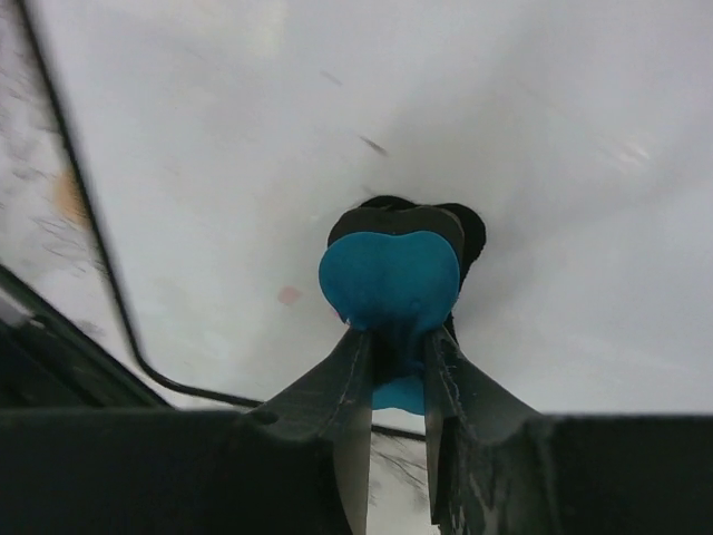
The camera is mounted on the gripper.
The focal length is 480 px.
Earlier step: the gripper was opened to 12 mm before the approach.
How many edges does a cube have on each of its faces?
four edges

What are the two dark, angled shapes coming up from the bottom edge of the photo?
the gripper's fingers

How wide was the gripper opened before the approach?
12 mm

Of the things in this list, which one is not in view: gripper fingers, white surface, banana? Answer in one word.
banana

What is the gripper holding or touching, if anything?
a blue object with rounded lobes

How much farther off is the point at (259, 235) than the point at (339, 498)? Tell me briefly.
3.7 inches behind.

